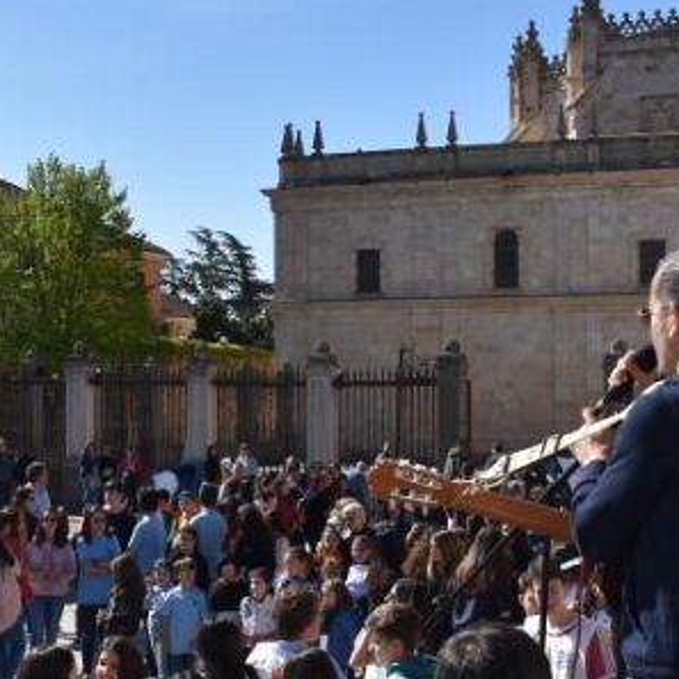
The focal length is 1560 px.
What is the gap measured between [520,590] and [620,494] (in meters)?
7.31

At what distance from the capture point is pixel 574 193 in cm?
4202

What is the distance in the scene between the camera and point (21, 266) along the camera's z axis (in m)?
56.7

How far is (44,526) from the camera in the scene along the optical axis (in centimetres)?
1402

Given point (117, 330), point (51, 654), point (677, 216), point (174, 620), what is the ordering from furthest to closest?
point (117, 330) → point (677, 216) → point (174, 620) → point (51, 654)

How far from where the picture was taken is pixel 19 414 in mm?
33402

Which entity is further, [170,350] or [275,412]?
[170,350]

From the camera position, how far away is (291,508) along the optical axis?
1932cm

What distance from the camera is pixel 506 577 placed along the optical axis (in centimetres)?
1082

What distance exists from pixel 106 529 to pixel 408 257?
3035 cm

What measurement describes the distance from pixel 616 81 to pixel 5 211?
2306cm

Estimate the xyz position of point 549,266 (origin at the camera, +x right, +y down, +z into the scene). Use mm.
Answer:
(5709, -1986, 42285)

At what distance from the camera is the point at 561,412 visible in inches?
1663

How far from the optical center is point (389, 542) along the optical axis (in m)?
15.2

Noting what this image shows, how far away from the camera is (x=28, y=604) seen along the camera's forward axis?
13966 millimetres

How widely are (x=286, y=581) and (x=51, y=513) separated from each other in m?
3.50

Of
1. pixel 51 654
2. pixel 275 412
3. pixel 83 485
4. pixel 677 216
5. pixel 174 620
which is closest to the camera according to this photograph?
pixel 51 654

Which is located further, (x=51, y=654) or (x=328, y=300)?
(x=328, y=300)

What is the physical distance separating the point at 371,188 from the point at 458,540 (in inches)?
1294

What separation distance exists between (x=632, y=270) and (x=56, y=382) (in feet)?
52.8

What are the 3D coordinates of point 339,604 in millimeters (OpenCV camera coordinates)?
(1, 1803, 10702)

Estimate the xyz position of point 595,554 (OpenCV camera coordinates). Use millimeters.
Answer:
(659, 553, 4029)
